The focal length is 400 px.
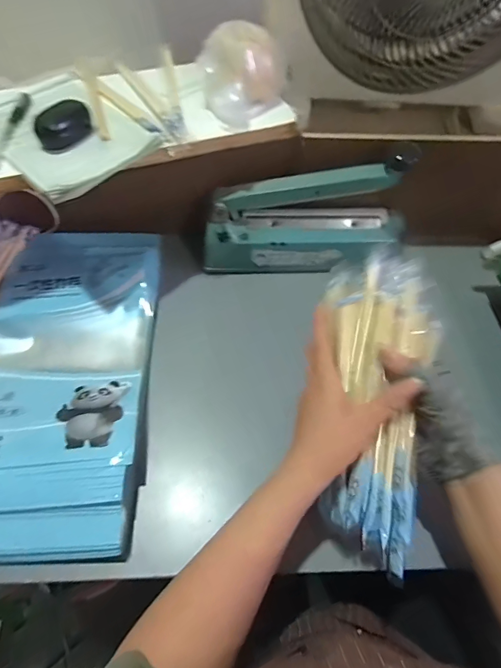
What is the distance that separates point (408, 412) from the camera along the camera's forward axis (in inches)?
13.87

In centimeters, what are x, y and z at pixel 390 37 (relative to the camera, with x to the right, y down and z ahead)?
(17.8, -37.7, 50.9)

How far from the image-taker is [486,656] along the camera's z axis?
17.52 inches

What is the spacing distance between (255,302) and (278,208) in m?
0.276

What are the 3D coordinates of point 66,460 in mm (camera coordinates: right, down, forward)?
(-191, 131, 415)

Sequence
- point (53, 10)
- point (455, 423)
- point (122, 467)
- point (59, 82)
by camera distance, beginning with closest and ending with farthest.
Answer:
point (455, 423)
point (122, 467)
point (59, 82)
point (53, 10)

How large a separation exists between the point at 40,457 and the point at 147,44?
2.491 ft

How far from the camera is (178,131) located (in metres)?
0.484

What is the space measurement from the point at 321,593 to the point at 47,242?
0.652 m

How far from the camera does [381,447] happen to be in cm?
35.6

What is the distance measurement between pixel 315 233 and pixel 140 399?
0.346 metres

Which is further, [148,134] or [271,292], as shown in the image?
[271,292]

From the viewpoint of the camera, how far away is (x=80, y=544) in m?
0.395

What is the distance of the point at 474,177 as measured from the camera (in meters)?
0.572

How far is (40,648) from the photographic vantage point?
867 mm

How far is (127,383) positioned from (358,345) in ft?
0.924

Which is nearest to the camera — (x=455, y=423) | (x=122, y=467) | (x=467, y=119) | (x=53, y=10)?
(x=455, y=423)

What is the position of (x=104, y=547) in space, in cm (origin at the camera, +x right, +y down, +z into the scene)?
(-14.2, 20.8, 39.0)

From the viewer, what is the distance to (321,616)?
1.556 feet

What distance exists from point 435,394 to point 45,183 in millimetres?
434

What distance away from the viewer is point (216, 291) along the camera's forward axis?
82.1 centimetres

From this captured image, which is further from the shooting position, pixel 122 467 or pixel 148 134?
pixel 148 134

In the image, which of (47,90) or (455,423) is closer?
(455,423)
